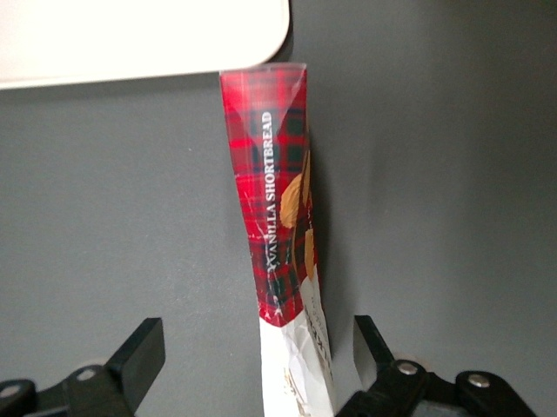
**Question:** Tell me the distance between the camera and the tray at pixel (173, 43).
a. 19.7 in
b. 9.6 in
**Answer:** b.

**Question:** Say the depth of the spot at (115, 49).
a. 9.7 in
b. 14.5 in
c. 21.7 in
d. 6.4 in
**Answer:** a.

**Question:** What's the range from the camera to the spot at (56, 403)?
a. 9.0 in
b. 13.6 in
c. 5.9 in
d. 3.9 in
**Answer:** d.

